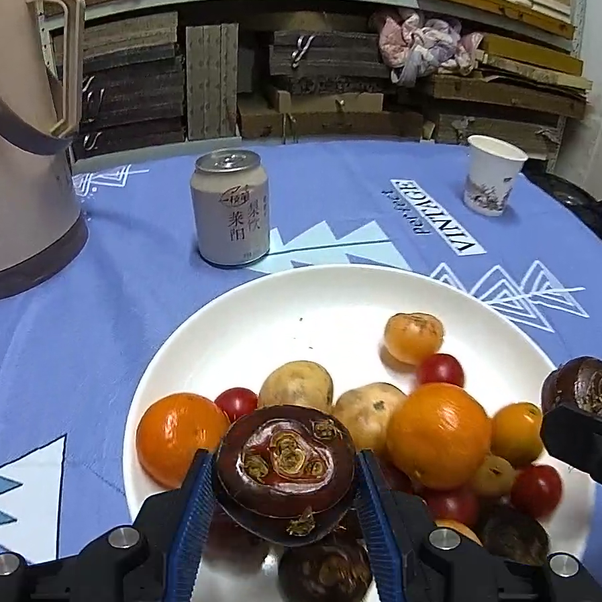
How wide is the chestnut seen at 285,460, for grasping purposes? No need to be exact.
The true width of the chestnut seen at 285,460 is 0.04 metres.

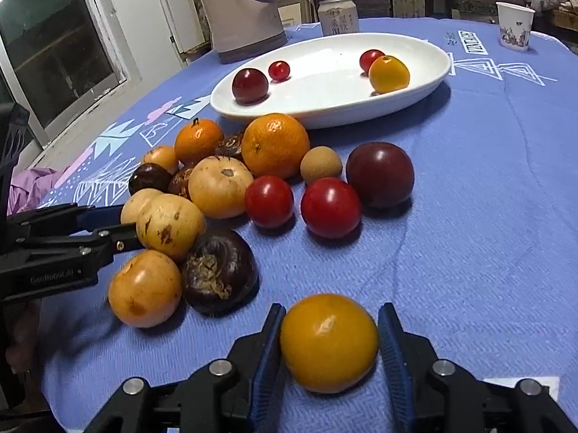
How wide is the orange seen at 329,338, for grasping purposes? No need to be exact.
The true width of the orange seen at 329,338 is 0.04 metres.

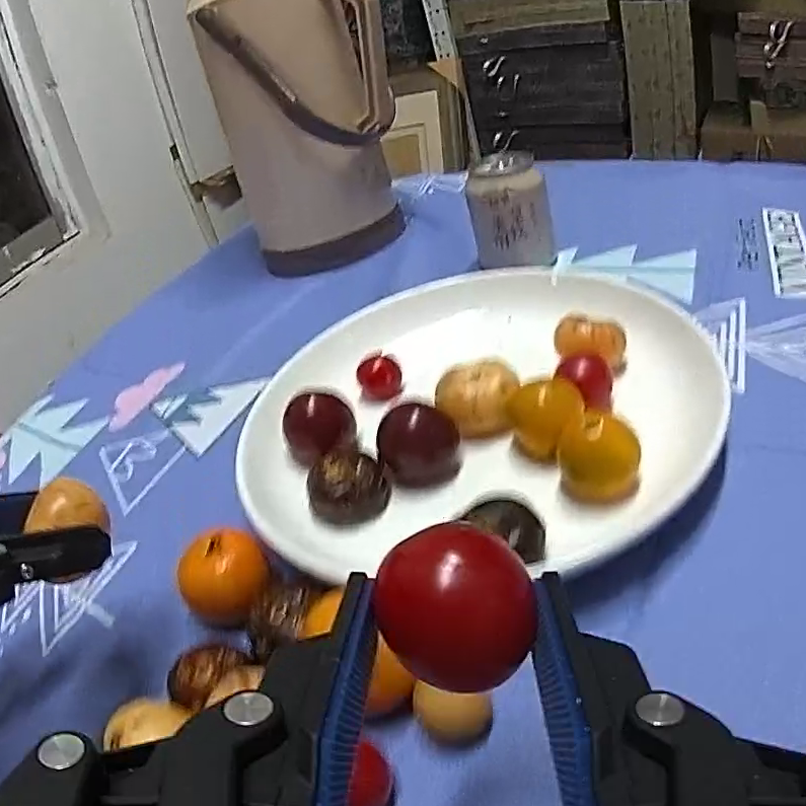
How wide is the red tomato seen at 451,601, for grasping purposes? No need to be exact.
The true width of the red tomato seen at 451,601 is 0.03 metres.

